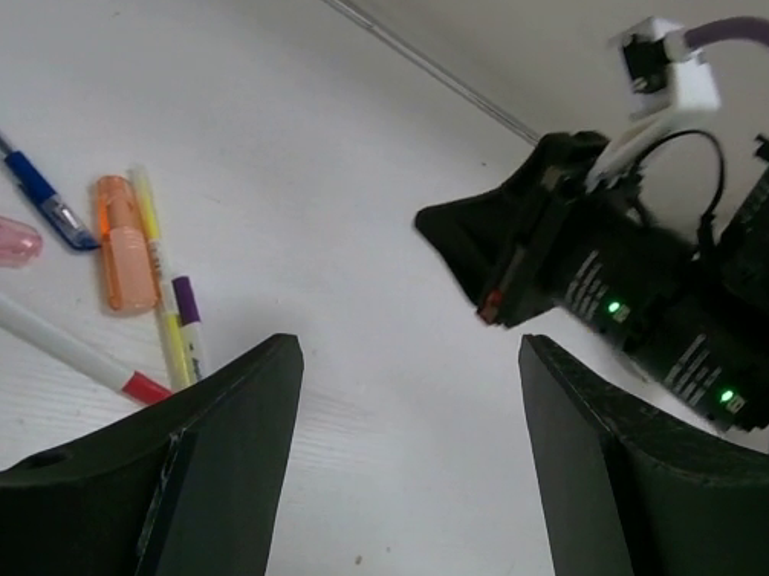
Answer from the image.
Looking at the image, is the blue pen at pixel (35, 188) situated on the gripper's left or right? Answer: The answer is left.
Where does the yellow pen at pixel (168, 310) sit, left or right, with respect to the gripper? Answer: The answer is left.
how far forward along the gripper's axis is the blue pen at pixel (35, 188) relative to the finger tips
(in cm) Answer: About 16.0 centimetres along the axis.
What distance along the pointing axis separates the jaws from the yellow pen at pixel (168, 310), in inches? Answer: Roughly 4.9 inches ahead of the tips.
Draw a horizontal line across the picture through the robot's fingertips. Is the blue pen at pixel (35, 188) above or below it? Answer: The blue pen at pixel (35, 188) appears above the robot's fingertips in the picture.
